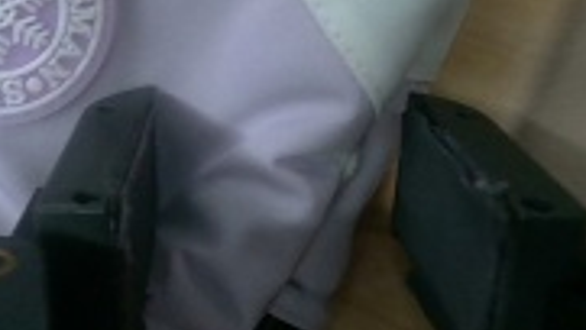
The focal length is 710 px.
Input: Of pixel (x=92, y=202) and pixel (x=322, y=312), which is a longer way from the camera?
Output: Pixel (x=322, y=312)
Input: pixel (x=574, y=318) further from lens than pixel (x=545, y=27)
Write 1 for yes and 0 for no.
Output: 0
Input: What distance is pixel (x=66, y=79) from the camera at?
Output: 8.8 centimetres
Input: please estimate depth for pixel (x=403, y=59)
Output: 9.2 centimetres
